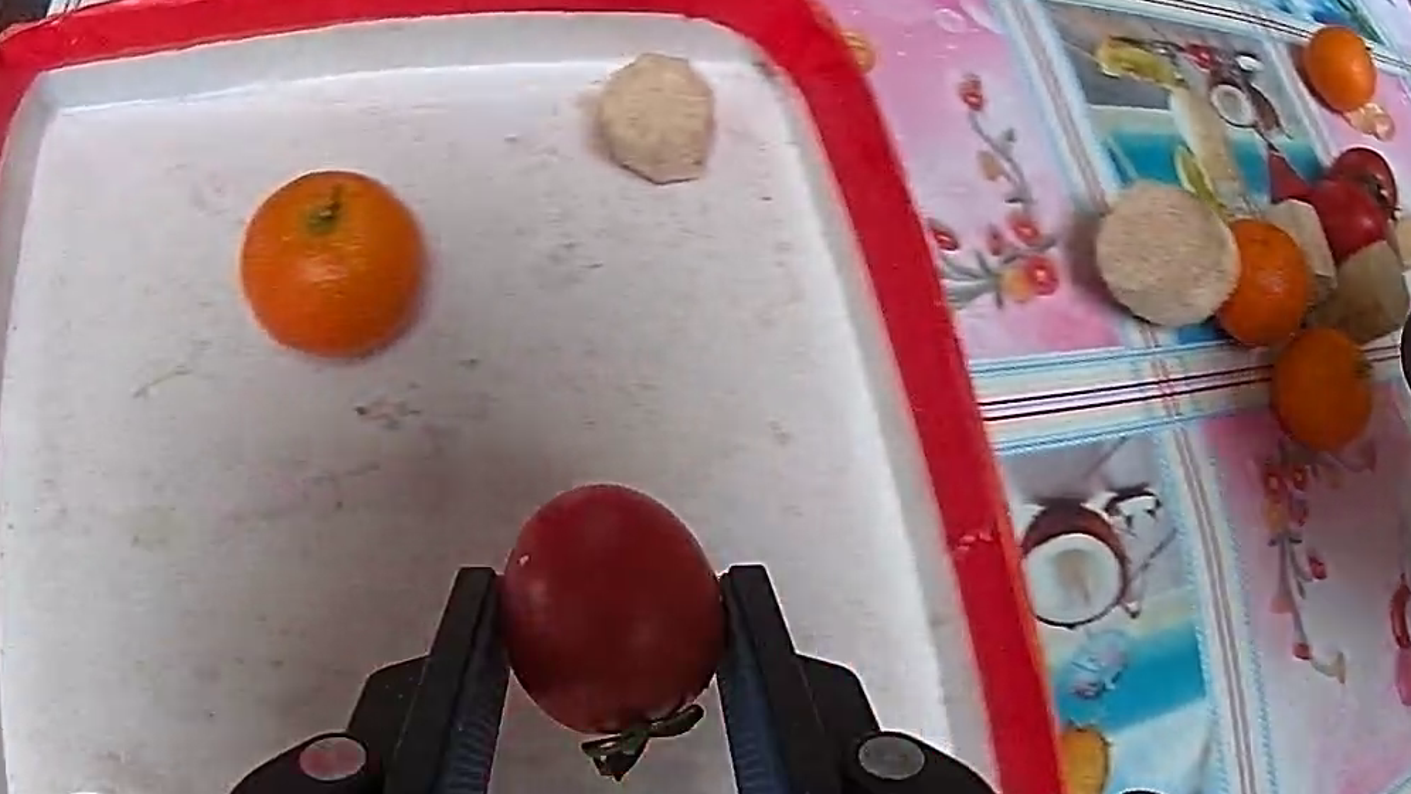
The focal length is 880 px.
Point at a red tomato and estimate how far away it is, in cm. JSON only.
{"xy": [608, 590], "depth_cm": 10.3}
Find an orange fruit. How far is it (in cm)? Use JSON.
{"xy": [333, 251], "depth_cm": 14.9}
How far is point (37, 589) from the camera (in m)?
0.145
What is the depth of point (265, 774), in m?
0.074
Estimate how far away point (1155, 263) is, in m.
0.186
